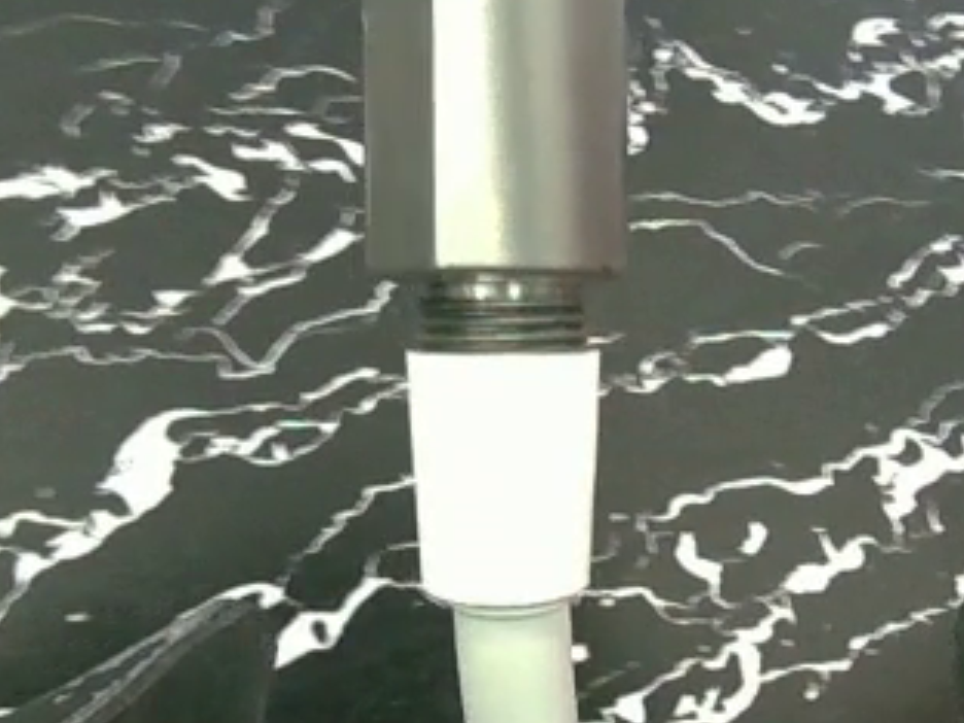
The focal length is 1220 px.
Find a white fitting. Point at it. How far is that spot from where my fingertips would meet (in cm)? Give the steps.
Where the fingertips would meet: at (600, 619), depth ~ 14.9 cm
White fitting: at (502, 424), depth ~ 13.3 cm
Ahead = object depth - fingertip depth = 13.3 - 14.9 = -1.6 cm
Right of the fingertips ~ -1.1 cm
Down from the fingertips ~ -2.3 cm
Total distance = sqrt(ahead**2 + right**2 + down**2) = sqrt((-1.6)**2 + (-1.1)**2 + (-2.3)**2) = 3.0 cm
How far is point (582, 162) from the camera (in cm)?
13.0
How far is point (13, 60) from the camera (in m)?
0.370
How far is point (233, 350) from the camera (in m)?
0.340
